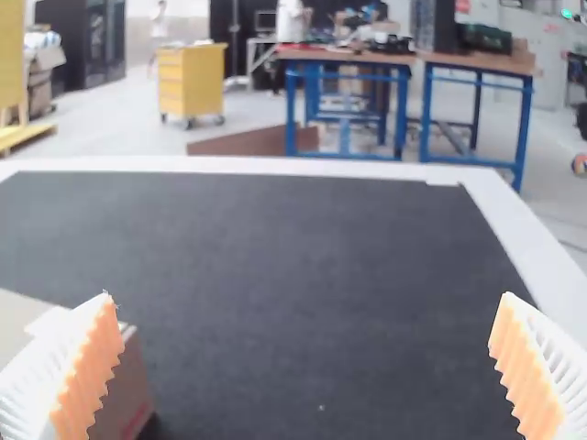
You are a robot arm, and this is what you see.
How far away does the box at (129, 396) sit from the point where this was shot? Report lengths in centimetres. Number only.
33
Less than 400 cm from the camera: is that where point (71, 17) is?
Nope
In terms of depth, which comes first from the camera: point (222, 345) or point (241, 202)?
point (222, 345)
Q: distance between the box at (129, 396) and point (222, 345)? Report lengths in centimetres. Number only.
15
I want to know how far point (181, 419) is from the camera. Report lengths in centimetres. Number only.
37
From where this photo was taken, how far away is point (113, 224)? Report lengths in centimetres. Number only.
75
